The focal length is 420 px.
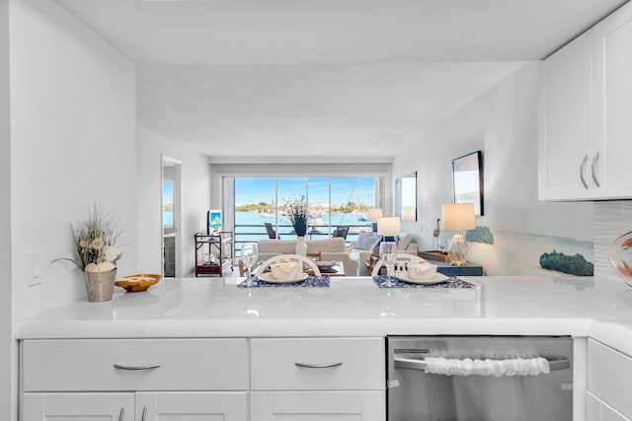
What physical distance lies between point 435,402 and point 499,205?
2662mm

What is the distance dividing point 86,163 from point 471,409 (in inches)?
66.5

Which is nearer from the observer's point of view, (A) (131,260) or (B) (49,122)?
(B) (49,122)

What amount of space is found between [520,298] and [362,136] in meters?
5.12

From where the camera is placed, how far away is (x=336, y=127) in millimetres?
5809

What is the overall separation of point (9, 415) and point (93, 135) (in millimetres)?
1056

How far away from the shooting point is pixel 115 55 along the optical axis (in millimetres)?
1948

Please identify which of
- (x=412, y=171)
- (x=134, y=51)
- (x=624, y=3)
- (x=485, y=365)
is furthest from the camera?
(x=412, y=171)

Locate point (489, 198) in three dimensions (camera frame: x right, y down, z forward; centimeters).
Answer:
(158, -11, 379)

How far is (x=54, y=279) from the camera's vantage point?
150 centimetres

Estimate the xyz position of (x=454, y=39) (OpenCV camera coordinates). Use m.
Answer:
(0.63, -0.77, 1.88)

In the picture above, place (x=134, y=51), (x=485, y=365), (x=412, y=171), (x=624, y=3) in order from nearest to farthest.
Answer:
(x=485, y=365), (x=624, y=3), (x=134, y=51), (x=412, y=171)

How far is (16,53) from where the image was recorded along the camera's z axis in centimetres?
132

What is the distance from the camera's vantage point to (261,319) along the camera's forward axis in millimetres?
1317

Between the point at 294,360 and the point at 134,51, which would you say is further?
the point at 134,51

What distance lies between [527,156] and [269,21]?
2283mm

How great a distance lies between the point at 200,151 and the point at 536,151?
6.53m

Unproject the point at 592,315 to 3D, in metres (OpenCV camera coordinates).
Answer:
(0.89, 0.34, 1.33)

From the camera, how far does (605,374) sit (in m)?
1.20

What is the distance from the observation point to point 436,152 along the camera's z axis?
558 cm

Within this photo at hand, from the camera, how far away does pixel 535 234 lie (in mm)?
2998

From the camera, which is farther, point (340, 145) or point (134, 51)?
point (340, 145)

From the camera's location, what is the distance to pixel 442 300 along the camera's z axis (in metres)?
1.59
